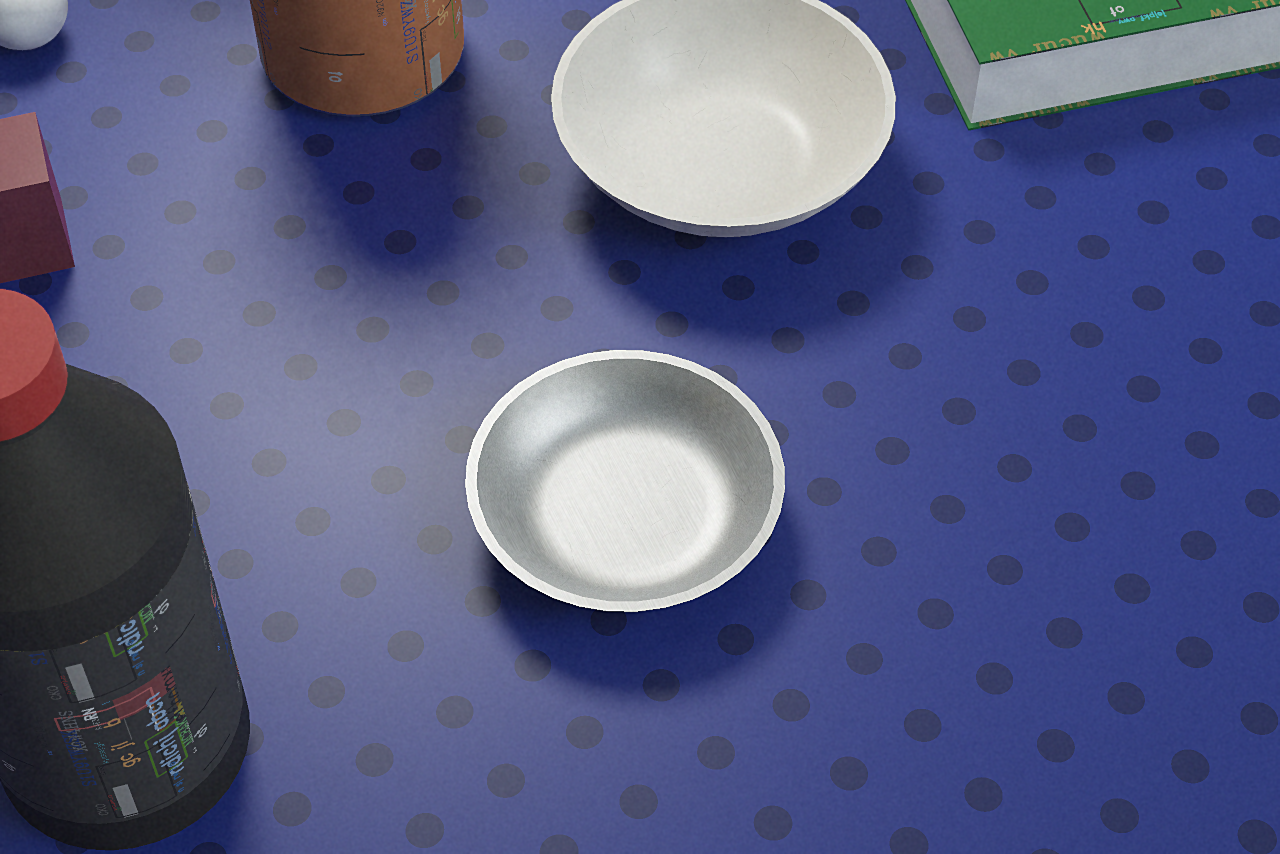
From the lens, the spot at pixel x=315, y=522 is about 636 millimetres away.
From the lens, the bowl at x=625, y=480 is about 640 millimetres away.
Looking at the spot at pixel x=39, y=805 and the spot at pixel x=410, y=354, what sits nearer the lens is the spot at pixel x=39, y=805.
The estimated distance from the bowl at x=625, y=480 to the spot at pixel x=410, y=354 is 79 millimetres.
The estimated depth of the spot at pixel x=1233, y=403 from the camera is 661 millimetres.
